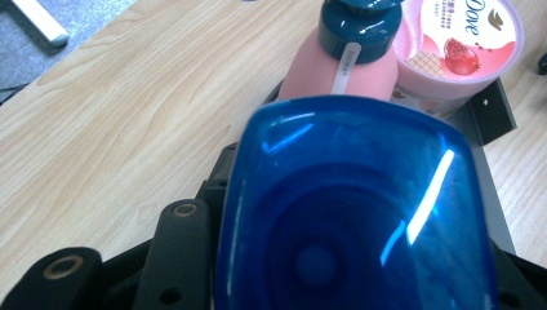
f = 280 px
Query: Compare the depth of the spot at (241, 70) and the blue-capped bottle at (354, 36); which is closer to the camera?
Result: the blue-capped bottle at (354, 36)
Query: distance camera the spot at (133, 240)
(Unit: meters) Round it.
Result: 0.23 m
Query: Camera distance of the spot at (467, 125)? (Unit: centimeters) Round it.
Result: 24 cm
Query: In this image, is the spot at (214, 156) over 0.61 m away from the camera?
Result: no
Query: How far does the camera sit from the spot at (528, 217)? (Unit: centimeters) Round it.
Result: 22 cm
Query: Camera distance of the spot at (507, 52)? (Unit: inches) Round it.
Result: 7 in
